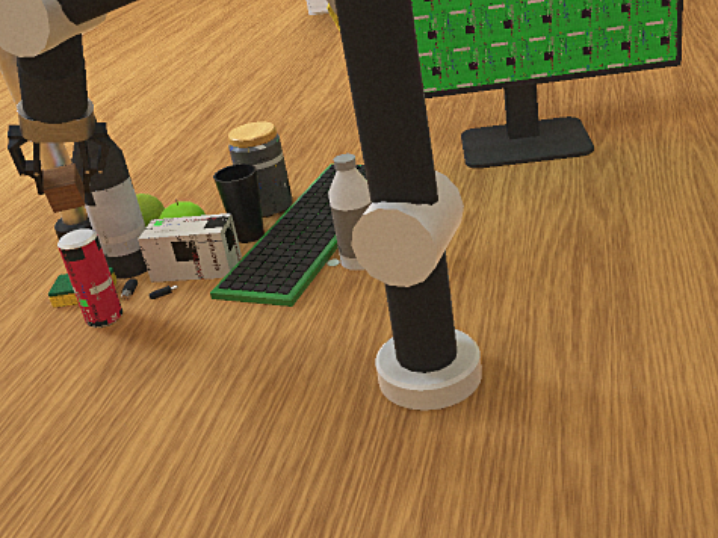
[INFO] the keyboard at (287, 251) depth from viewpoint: 1.23 meters
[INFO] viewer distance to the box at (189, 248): 1.21 meters
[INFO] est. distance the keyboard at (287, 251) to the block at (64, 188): 0.35 meters
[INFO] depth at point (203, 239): 1.19 meters
